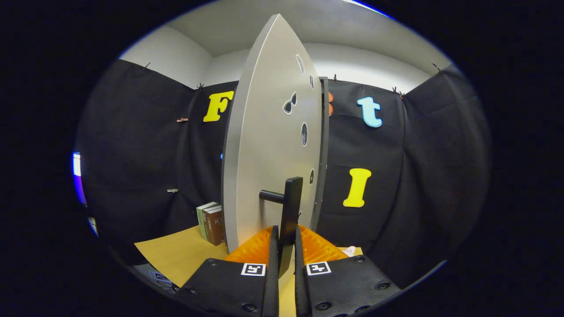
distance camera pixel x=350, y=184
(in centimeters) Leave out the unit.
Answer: 91.2
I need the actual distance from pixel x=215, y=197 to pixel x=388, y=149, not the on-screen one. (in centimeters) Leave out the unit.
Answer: 132.3
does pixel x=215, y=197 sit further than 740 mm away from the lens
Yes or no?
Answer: yes
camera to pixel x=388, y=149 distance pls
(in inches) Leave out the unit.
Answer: 33.3
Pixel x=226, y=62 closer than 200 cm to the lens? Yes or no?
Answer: yes
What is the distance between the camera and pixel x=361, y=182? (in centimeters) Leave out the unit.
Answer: 89.5
